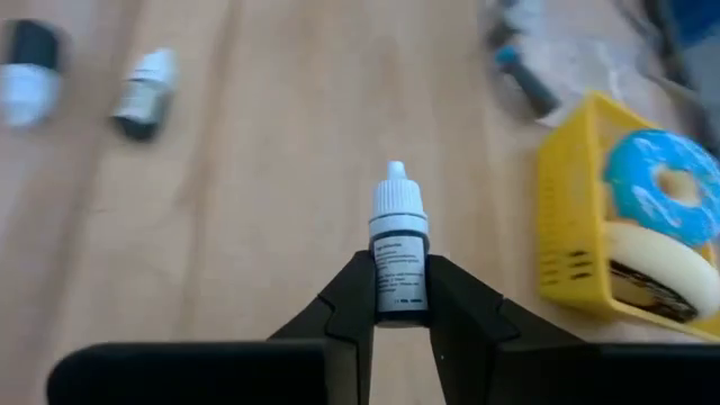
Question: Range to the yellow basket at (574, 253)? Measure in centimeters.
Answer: 22.3 centimeters

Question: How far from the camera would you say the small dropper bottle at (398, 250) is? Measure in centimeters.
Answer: 9.5 centimeters

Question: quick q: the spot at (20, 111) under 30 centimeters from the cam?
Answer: yep

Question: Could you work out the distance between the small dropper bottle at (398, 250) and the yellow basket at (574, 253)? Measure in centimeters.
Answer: 17.8 centimeters

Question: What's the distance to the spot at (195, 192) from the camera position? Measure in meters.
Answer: 0.177 meters

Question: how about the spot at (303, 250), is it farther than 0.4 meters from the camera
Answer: nope

